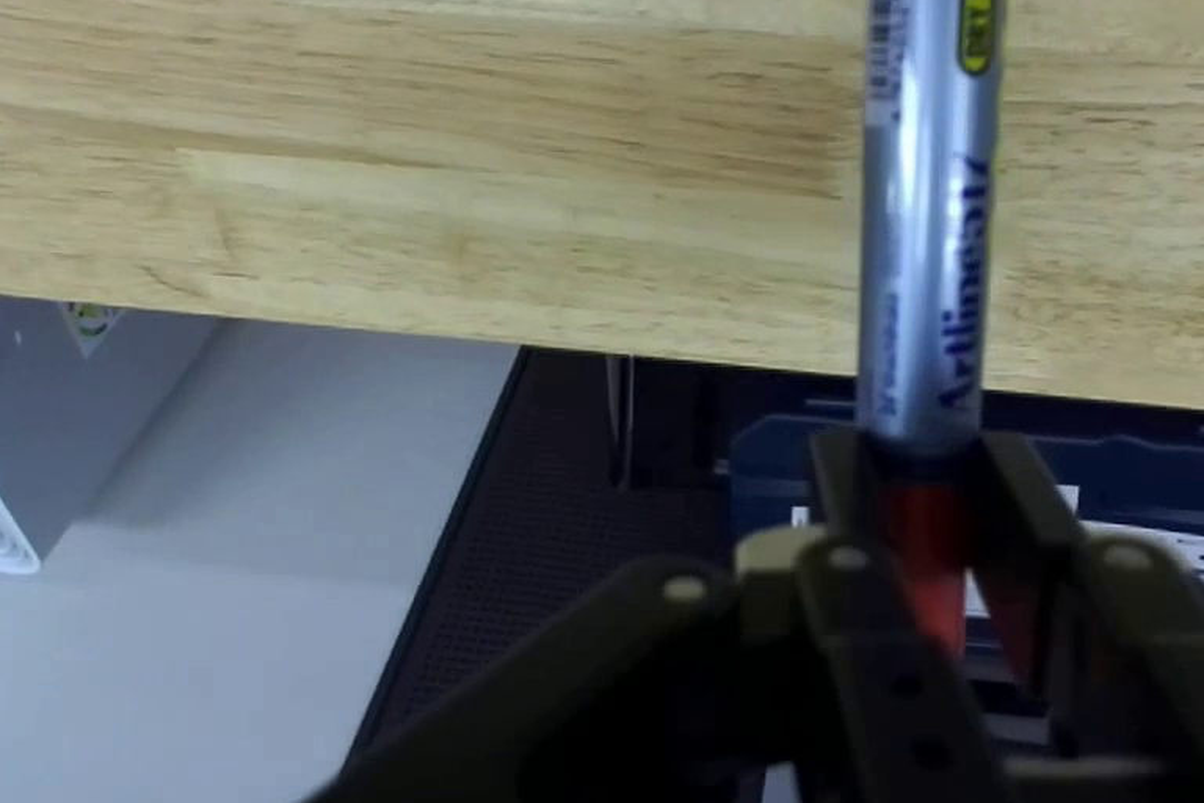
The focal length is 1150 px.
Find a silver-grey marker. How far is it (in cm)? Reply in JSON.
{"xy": [947, 220], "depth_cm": 14.2}
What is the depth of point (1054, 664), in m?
0.130
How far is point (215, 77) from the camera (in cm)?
34.4
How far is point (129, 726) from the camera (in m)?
0.940
